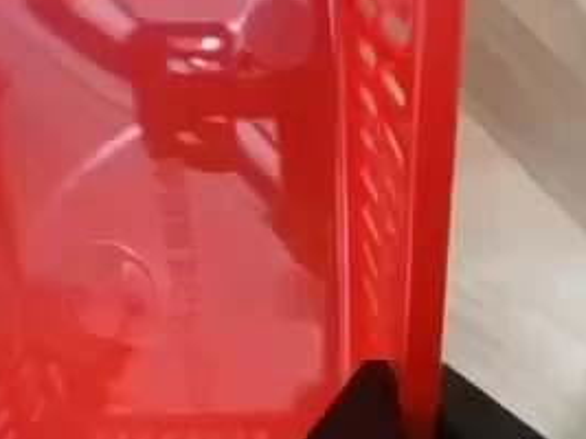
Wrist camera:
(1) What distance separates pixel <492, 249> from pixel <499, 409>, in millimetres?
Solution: 60
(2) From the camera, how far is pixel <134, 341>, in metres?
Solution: 0.154
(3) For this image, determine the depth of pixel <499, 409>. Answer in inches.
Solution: 3.3
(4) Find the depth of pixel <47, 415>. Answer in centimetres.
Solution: 16.4
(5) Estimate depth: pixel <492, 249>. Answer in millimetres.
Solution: 139
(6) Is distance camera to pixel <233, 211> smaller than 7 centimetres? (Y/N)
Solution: N
